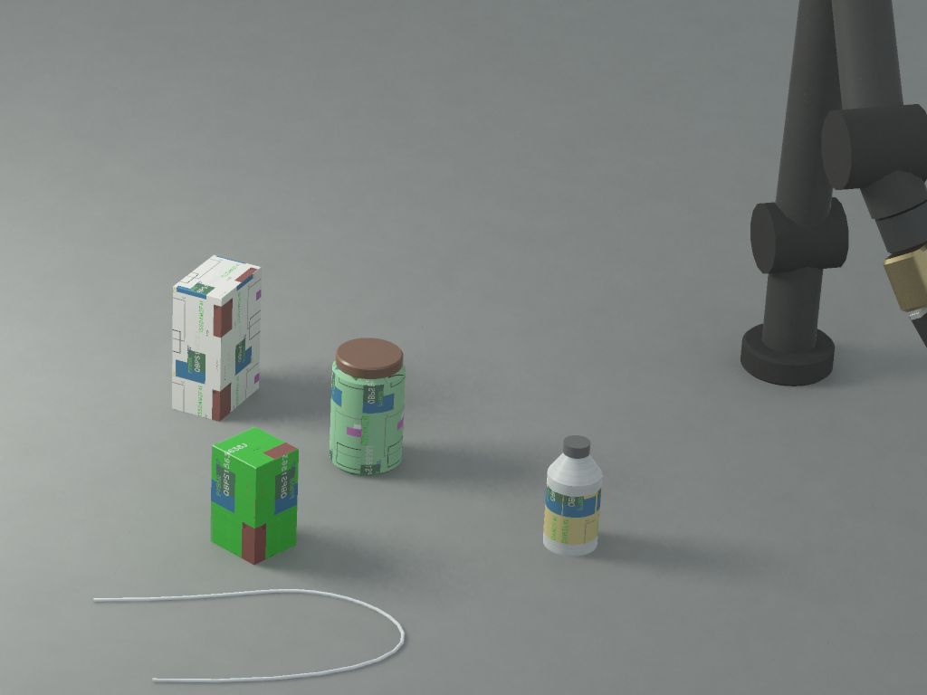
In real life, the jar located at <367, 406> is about 0.16 m long.
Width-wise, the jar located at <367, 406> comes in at 0.08 m.
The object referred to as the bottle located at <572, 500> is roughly 0.14 m long.
